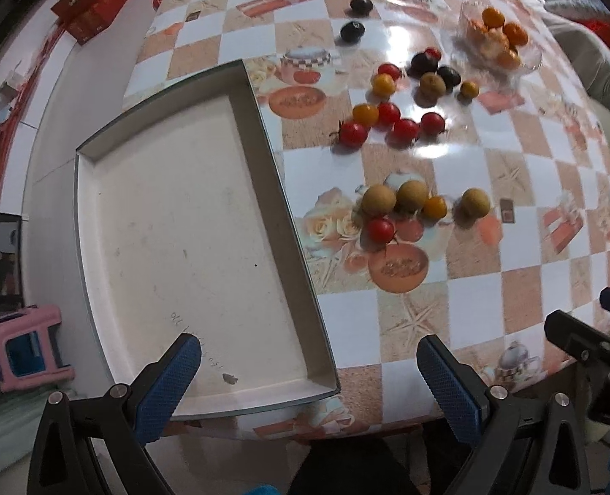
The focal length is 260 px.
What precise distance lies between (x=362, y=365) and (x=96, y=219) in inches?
11.83

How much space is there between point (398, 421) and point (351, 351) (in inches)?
3.43

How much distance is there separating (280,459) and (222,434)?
77.2 cm

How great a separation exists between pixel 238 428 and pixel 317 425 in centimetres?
7.5

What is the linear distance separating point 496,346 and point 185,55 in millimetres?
466

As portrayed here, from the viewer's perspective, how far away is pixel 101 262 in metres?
0.21

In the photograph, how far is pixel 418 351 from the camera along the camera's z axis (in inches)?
4.10

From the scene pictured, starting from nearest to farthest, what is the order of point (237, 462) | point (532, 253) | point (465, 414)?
point (465, 414)
point (532, 253)
point (237, 462)

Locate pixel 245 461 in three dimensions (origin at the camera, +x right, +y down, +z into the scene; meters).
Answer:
(-0.225, 0.793, 0.708)

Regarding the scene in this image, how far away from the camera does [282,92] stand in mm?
218

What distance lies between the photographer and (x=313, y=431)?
191mm

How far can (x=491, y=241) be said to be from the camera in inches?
7.84

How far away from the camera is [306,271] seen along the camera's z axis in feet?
0.62

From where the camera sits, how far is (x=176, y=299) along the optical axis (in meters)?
0.20

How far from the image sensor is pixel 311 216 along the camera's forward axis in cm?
20.9

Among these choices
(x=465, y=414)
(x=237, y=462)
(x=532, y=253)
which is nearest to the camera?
(x=465, y=414)

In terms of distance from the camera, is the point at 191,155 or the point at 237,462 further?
the point at 237,462

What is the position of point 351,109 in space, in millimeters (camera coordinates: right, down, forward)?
(42, -127, 213)

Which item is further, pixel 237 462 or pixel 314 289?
pixel 237 462

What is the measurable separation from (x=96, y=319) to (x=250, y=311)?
6.09 inches

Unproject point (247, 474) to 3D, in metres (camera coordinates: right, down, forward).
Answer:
(-0.226, 0.863, 0.699)

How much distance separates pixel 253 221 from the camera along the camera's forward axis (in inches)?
8.10
